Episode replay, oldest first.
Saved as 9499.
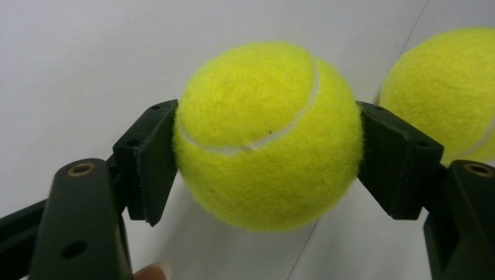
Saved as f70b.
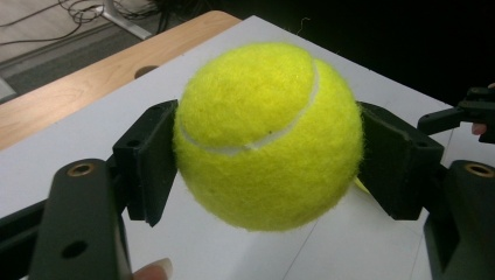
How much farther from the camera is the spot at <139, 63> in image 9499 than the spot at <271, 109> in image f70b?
81 mm.
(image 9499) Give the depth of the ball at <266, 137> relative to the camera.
74 mm.
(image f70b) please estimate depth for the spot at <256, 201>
79 mm.
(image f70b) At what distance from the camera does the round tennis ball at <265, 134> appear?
74 mm.
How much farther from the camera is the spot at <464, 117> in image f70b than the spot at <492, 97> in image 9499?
141 mm.
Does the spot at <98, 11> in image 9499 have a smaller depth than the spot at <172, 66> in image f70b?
Yes.
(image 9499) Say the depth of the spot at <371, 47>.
183 mm.
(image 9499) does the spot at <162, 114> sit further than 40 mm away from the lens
Yes.
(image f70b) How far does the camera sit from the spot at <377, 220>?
263 mm.
